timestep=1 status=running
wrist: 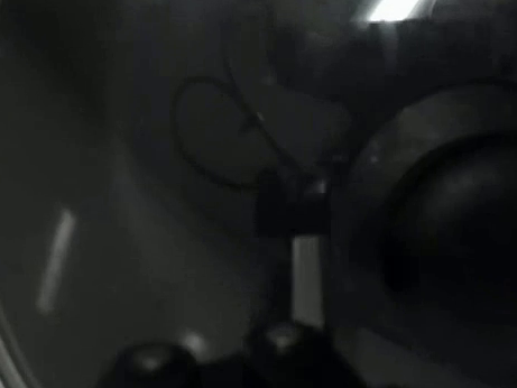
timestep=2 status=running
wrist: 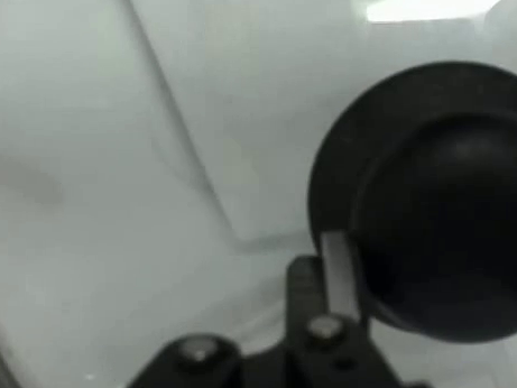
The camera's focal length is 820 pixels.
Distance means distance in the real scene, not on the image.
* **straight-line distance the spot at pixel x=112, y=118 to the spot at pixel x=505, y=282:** 110 mm
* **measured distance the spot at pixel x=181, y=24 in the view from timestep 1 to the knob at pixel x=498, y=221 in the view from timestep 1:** 151 mm
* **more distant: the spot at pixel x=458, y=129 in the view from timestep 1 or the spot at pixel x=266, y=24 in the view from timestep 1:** the spot at pixel x=266, y=24 in the view from timestep 1
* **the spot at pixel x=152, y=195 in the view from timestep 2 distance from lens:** 222 mm
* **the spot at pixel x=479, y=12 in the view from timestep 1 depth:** 267 mm
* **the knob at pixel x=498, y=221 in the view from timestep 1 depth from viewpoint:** 152 mm
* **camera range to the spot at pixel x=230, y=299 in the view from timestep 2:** 231 mm
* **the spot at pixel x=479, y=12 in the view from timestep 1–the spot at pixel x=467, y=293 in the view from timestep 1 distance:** 140 mm
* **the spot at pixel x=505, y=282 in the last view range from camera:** 154 mm
